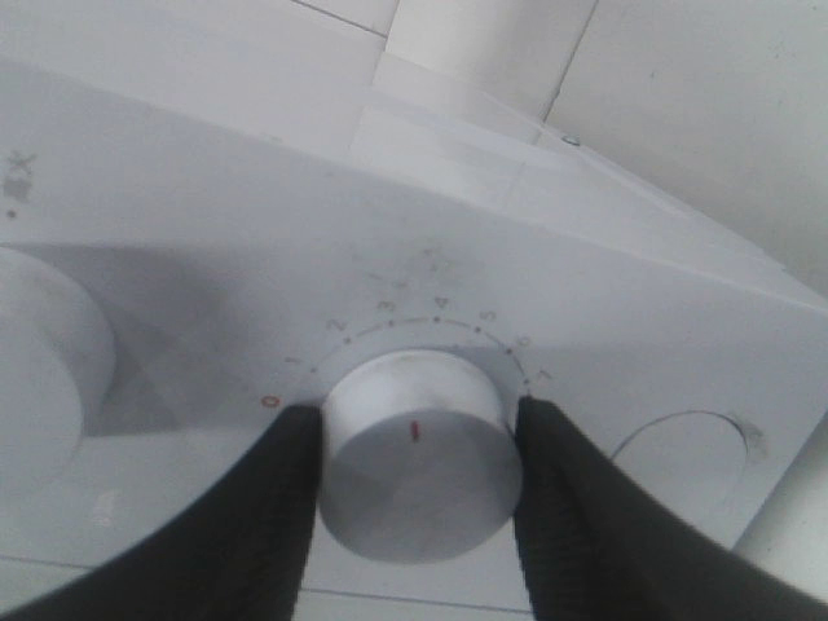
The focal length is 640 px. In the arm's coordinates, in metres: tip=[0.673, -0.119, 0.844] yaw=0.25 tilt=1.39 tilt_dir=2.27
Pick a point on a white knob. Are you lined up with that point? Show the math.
White knob: pixel (32, 362)
Where the gripper would land if lowered straight down: (414, 453)
Error right in the image ≈ 0.010 m (measured parallel to the ground, though from here the point appears left of the landing spot)
Error up in the image ≈ -0.004 m
Image right, in the arm's axes = (cos(yaw), sin(yaw)) = (cos(0.25), sin(0.25)) = (0.969, 0.247)
Image up, in the arm's axes = (-sin(yaw), cos(yaw)) = (-0.247, 0.969)
Move = error right × image right + error up × image up = 0.010 × (0.969, 0.247) + (-0.004) × (-0.247, 0.969) = (0.011, -0.001) m
New position = tip + move = (0.673, -0.119) + (0.011, -0.001) = (0.684, -0.120) m
Length of the move = √(0.011² + (-0.001)²) = 0.011 m
Lined up (within 0.02 m)? 0.011 < 0.02, so yes
